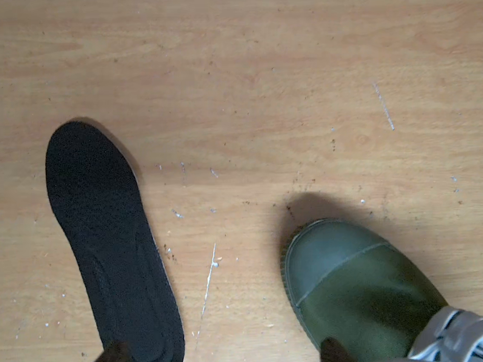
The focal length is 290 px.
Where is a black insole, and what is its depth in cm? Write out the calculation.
Position in the image: (93, 191)
Opposite edges: (79, 266), (154, 241)
Size in pixels = sqrt((154 - 79)^2 + (266 - 241)^2) = 79 px
Physical size ≈ 6.9 cm
Depth = focal length * physical size / size in pixels = 290 * 6.9 / 79 = 25.3 cm
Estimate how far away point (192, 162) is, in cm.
27.5
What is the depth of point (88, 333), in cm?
24.5
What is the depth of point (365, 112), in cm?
28.7
